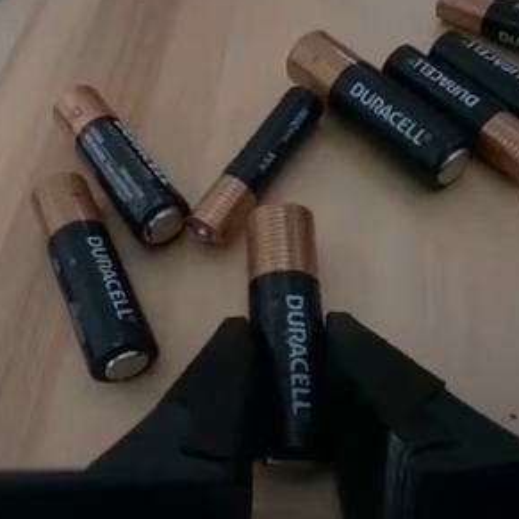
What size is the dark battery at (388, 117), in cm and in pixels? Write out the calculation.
Physical span ≈ 4.8 cm
Edge pixels: (292, 50), (464, 170)
Span in pixels = √((464 - 292)² + (170 - 50)²) = 210 px
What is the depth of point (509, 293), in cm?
10.9
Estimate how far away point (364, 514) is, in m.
0.075
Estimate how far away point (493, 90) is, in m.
0.123
